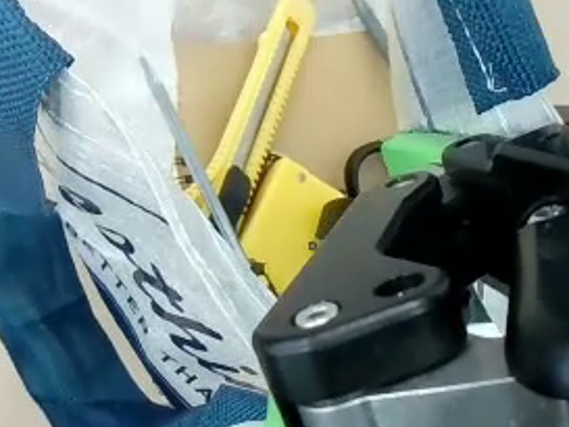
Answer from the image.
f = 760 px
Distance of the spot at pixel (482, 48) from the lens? 14.9 cm
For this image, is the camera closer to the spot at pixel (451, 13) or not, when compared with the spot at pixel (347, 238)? no
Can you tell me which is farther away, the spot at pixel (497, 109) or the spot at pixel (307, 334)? the spot at pixel (497, 109)
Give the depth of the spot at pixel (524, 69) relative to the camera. 15.0 cm
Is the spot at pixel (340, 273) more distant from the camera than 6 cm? yes
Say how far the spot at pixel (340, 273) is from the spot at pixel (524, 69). 6.7 cm
